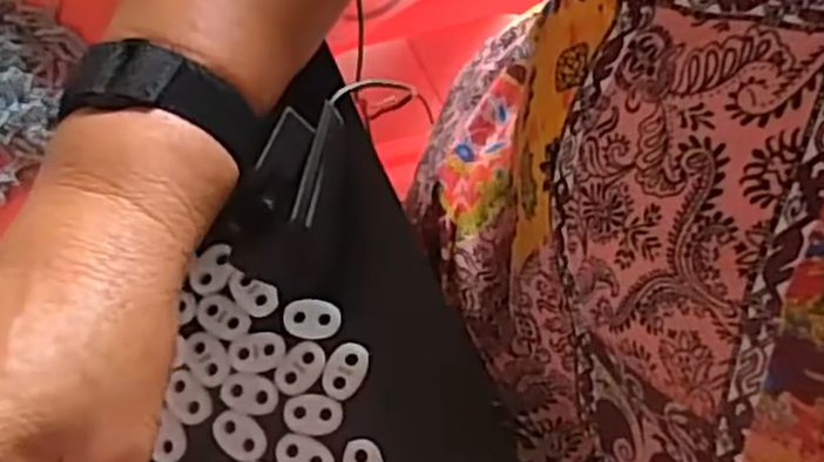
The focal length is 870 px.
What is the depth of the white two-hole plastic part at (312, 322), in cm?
34.7
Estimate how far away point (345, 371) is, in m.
0.339
